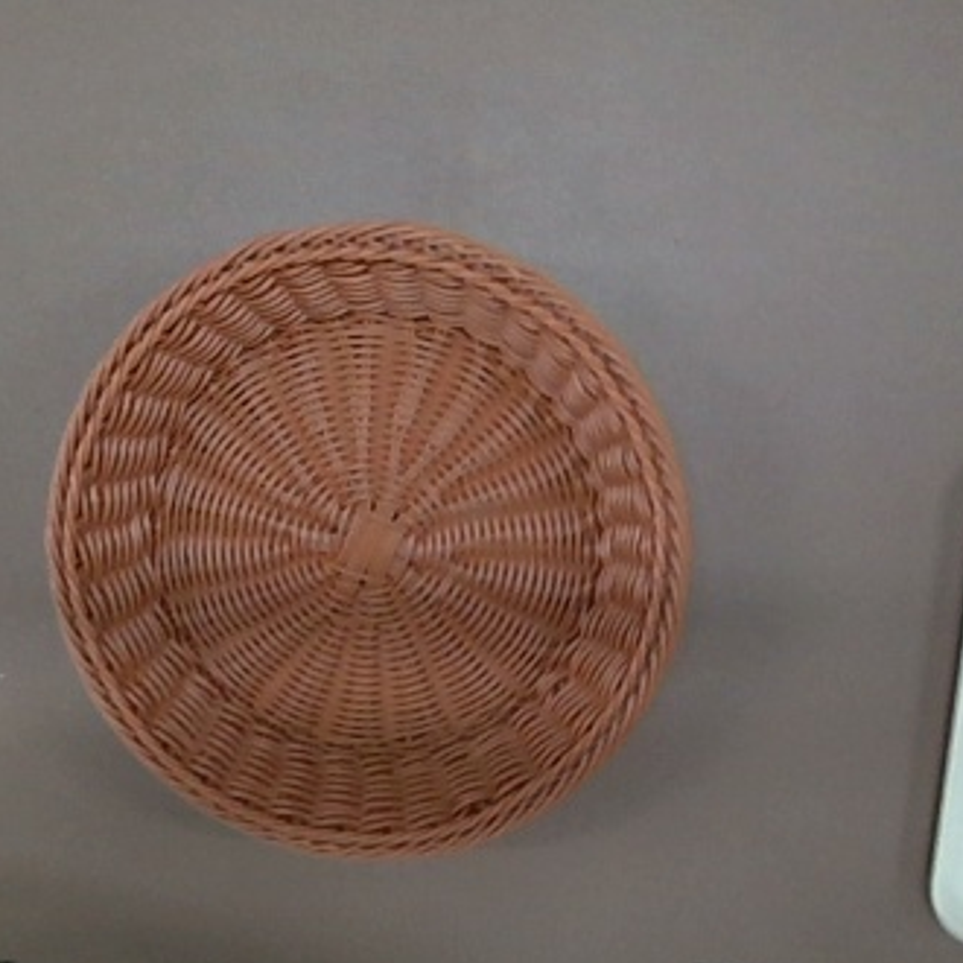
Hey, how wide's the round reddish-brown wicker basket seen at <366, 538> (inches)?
Roughly 11 in
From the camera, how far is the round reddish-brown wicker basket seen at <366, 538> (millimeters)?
Roughly 559 mm
